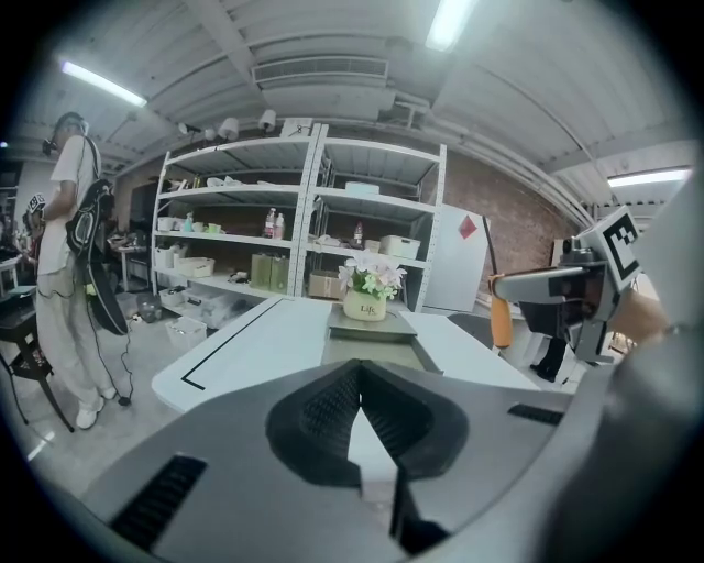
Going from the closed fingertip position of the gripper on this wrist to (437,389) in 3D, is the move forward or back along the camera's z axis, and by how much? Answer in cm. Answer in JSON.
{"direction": "back", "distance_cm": 5.2}

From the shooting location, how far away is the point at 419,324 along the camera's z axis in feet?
2.038

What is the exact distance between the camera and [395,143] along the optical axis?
1592 millimetres

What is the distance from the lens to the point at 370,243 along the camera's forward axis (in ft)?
3.973

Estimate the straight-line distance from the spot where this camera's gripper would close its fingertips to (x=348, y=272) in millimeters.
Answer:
344

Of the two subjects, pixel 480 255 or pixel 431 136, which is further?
pixel 431 136

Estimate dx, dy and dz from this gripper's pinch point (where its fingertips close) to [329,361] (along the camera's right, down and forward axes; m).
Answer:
(-0.059, 0.115, 0.215)

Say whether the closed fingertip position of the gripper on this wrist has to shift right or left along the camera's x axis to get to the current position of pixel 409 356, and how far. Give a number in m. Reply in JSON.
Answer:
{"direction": "right", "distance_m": 0.130}

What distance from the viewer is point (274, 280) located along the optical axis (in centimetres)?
126.4

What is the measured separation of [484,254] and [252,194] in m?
2.082

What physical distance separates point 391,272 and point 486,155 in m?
2.329

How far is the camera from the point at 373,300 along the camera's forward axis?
450mm

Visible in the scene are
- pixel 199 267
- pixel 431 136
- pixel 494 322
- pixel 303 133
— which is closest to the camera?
pixel 494 322

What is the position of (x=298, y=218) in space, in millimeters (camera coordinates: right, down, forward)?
(-406, -458, 1141)

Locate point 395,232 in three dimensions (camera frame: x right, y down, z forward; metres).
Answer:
(0.451, -0.526, 1.744)

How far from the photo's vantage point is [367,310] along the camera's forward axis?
0.450 meters

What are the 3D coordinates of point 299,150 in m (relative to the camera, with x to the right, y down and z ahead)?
(-0.471, -1.136, 1.185)

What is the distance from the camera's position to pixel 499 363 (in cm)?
36.6

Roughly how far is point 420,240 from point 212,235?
1859mm

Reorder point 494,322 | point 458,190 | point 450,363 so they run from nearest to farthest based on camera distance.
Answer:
point 494,322 < point 450,363 < point 458,190

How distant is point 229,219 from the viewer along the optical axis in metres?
1.759

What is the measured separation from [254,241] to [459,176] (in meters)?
2.343

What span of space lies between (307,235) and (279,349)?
985 millimetres

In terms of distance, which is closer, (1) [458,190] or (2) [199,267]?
(2) [199,267]

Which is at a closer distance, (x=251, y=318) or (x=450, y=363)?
(x=450, y=363)

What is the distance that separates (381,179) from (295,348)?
1.813 metres

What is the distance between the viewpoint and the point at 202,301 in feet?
4.118
